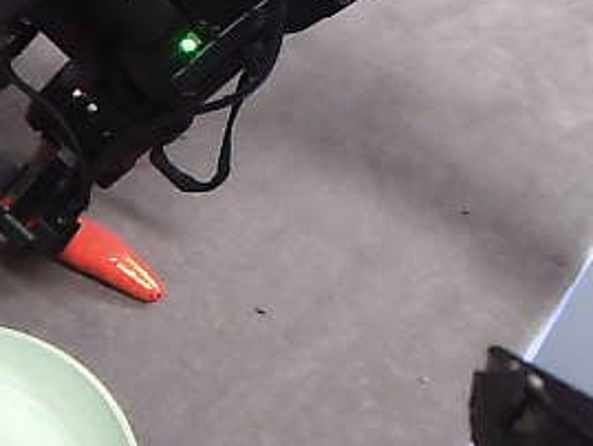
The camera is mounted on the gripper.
> Check whether the distance from the camera to pixel column 190, row 56 is below 18 centimeters.
no
> Depth ordering question: pixel column 71, row 237 in front of pixel column 382, row 162 relative to the camera?
yes
> distance camera pixel column 67, row 321
Use centimeters. A rough figure will do.
54 centimeters
> How long would a straight line from pixel column 142, row 413 to pixel column 78, row 325 be in centimeters? A rough figure will do.
7 centimeters
> Guess how far pixel column 243, row 312 is from the lens. Use centimeters. A rough figure will do.
56 centimeters
> Is pixel column 142, row 413 less than 100 centimeters away from where the picture was taken?
yes
